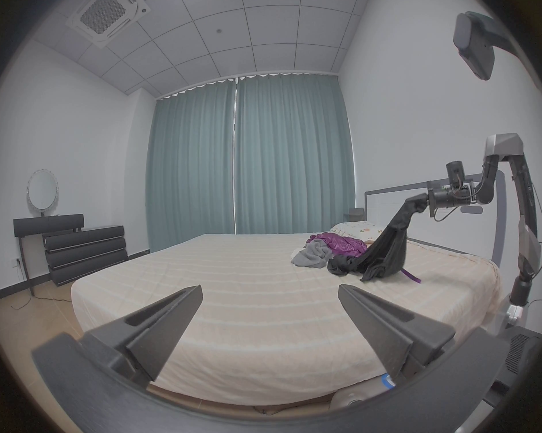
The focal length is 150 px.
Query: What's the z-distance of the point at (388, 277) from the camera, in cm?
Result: 48.9
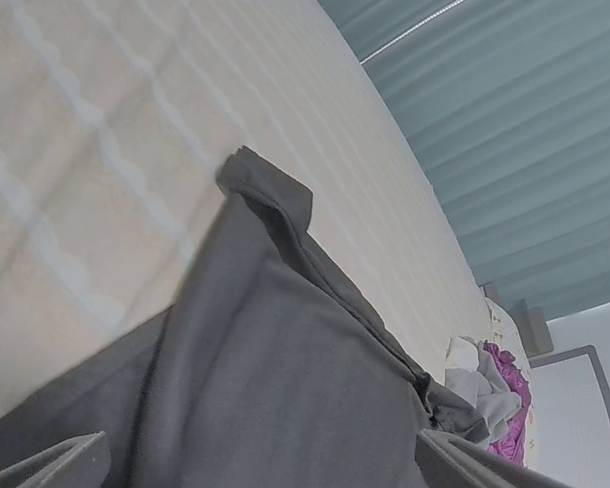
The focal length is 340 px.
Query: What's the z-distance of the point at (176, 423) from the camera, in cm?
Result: 15.5
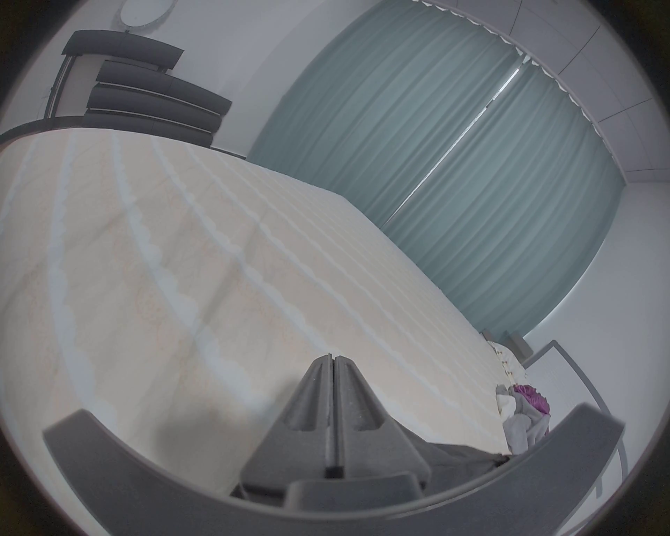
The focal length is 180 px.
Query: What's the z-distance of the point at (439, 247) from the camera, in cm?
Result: 128.3
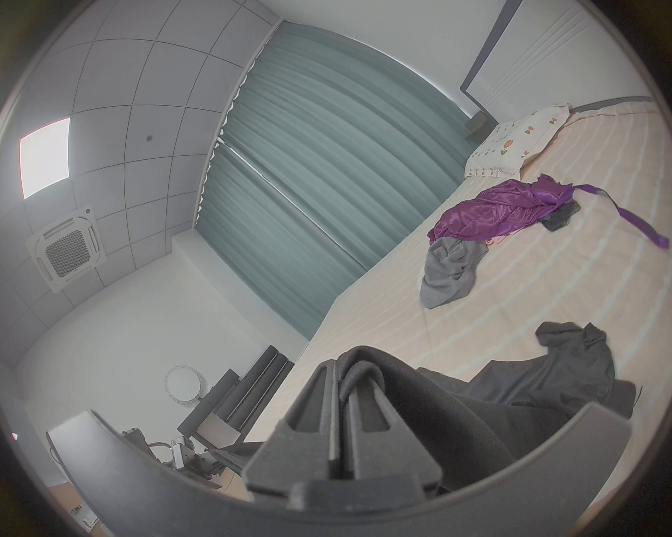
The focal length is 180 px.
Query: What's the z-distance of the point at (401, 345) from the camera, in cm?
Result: 45.2
